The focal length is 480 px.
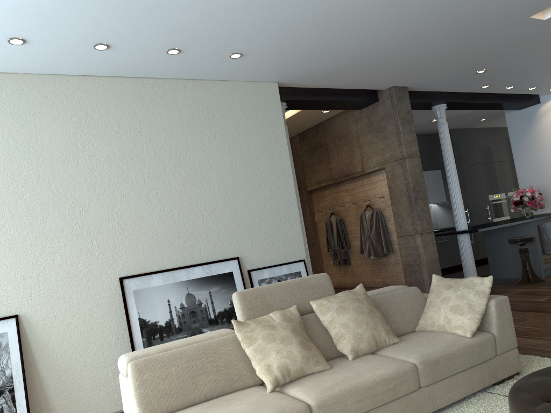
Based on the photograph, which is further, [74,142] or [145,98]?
[145,98]

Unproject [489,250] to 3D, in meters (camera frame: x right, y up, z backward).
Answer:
(3.66, -0.75, -8.17)

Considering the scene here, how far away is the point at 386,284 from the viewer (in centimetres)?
694

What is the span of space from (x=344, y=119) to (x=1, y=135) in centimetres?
469

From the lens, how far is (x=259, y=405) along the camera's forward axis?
254 cm

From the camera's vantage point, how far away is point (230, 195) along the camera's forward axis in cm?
490

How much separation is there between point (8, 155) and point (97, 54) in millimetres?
1113

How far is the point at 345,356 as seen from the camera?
3.26 meters

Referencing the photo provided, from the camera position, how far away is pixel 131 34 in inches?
146

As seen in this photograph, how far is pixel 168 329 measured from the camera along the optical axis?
428 centimetres

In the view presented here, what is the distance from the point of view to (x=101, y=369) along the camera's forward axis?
4067mm

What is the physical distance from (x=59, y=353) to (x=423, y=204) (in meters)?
4.56

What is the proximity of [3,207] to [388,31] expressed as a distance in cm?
370

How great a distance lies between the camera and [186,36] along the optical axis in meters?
3.90

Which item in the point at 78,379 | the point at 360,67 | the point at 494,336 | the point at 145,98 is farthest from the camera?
the point at 360,67

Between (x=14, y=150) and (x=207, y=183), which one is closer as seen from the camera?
(x=14, y=150)

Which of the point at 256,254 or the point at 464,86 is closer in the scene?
the point at 256,254

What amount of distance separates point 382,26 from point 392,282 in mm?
3764

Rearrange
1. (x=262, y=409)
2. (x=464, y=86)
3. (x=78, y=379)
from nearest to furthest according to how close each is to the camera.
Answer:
(x=262, y=409)
(x=78, y=379)
(x=464, y=86)

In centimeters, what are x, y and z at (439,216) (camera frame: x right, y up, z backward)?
(367, -23, -1068)

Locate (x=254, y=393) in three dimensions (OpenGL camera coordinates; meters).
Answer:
(-0.12, -1.08, -2.76)

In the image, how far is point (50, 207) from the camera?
405cm

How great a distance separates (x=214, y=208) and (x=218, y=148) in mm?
630
